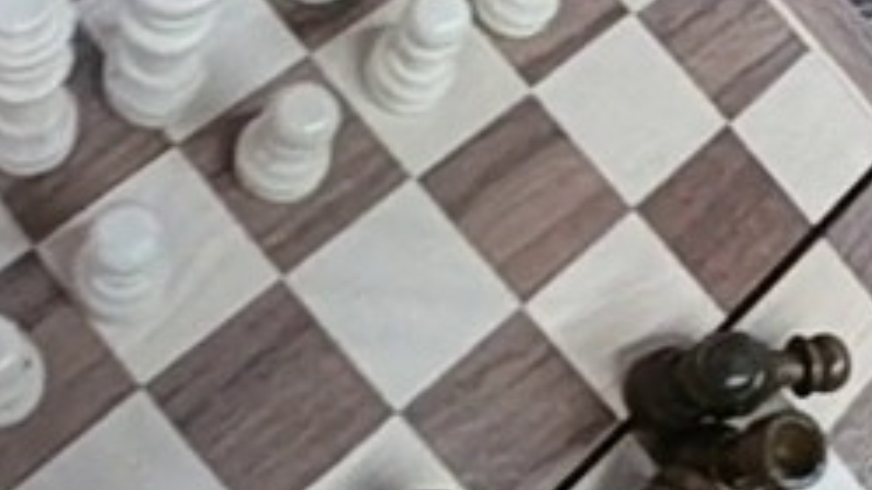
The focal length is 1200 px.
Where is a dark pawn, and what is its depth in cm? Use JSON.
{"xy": [716, 379], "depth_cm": 19.3}
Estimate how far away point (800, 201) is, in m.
0.243
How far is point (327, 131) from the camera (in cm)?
18.5
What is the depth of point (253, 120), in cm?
20.8
